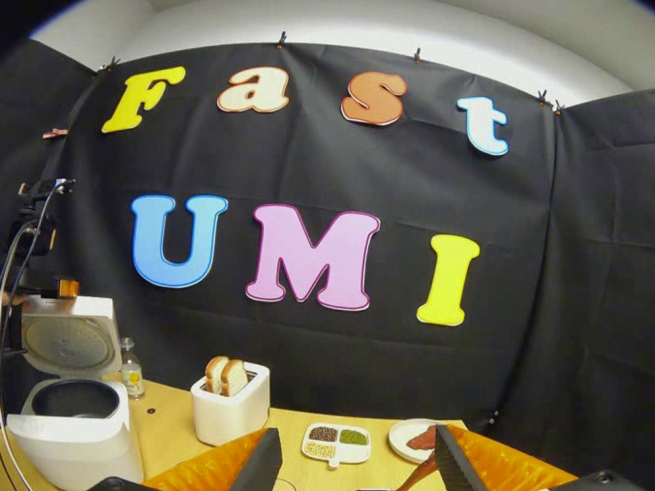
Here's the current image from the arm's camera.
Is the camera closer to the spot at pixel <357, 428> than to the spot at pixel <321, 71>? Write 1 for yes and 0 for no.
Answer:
1
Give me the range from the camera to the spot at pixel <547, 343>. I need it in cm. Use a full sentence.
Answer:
From the lens, the spot at pixel <547, 343> is about 75.4 cm away.
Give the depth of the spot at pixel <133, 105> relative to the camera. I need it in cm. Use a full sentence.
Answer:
Measured from the camera, the spot at pixel <133, 105> is 85.3 cm away.
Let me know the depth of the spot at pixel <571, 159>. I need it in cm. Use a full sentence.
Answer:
The spot at pixel <571, 159> lies at roughly 83.8 cm from the camera.
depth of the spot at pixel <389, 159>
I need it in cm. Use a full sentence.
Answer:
The distance between the lens and the spot at pixel <389, 159> is 90.4 cm.
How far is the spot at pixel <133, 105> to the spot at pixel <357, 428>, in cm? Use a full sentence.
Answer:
Measured point to point, the spot at pixel <133, 105> and the spot at pixel <357, 428> are 137.7 cm apart.
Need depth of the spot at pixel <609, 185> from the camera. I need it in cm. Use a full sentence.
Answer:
In this image, the depth of the spot at pixel <609, 185> is roughly 66.2 cm.
